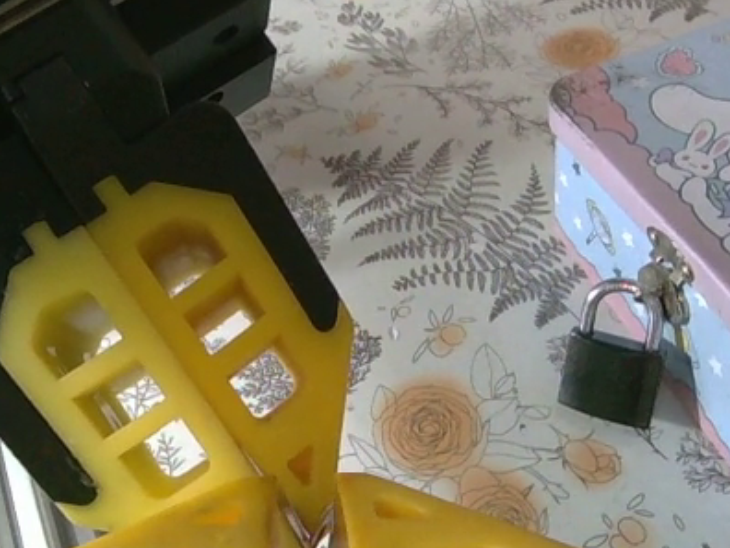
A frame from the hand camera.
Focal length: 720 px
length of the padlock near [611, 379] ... 4.9 centimeters
